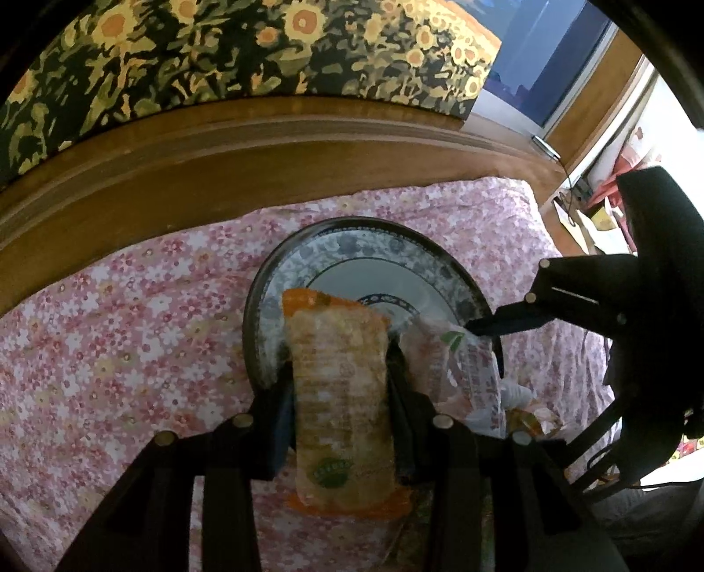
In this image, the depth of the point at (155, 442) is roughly 6cm.
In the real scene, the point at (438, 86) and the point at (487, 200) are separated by 14cm, point to point.
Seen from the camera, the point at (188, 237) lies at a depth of 13cm.
